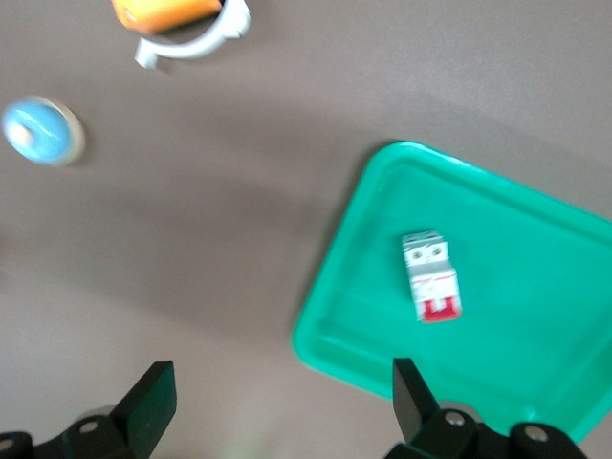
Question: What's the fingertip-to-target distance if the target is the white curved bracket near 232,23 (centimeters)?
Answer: Something like 28 cm.

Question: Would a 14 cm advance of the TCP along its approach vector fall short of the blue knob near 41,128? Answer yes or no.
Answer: Yes.

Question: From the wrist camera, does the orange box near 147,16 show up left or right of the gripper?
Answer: Left, as far as I can tell.

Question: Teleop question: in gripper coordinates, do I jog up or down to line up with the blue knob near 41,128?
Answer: For pointing at the blue knob near 41,128, the required vertical shift in the gripper's frame is up.

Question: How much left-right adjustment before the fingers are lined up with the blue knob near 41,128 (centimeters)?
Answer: It comes to 24 cm left.

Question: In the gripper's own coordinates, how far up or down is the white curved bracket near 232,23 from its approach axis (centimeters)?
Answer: Go 22 cm up.

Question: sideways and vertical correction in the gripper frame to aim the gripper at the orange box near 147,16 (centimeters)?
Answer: The gripper should go 11 cm left and 21 cm up.

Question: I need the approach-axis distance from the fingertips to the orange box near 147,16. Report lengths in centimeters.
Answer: 14 cm along the approach axis.

